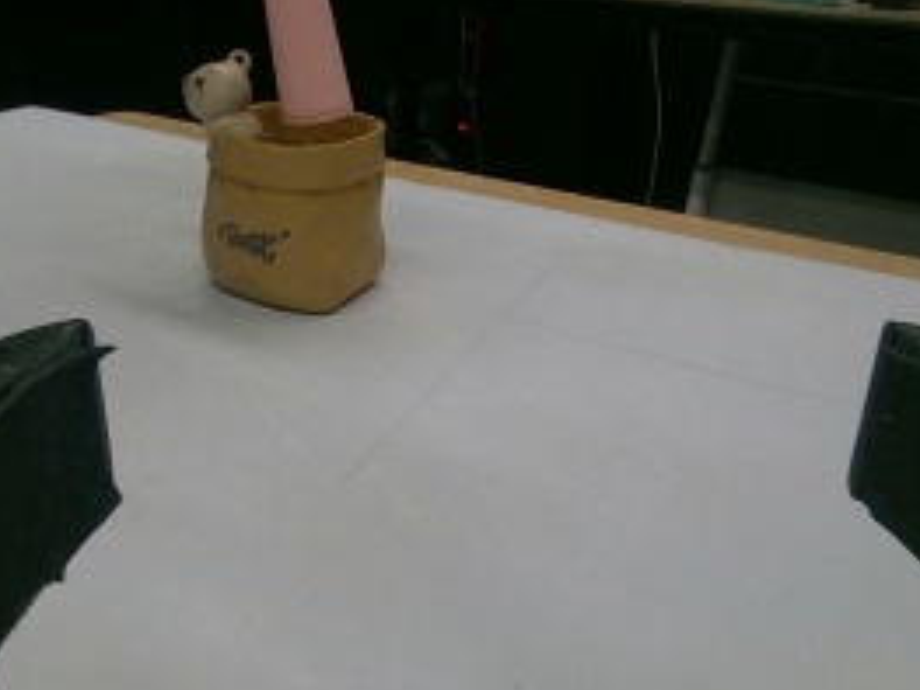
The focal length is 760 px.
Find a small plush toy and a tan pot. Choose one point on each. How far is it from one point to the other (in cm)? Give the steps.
Small plush toy: pixel (218, 85), depth ~ 30.9 cm
Tan pot: pixel (288, 229), depth ~ 31.8 cm
Difference in the image plane ~ 6.4 cm
Depth difference = 31.8 - 30.9 = 0.9 cm
Total distance = sqrt(difference in the image plane**2 + depth difference**2) = sqrt(6.4**2 + 0.9**2) = 6.5 cm
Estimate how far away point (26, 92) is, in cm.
130.1
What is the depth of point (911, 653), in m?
0.187
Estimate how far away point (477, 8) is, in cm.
119.2
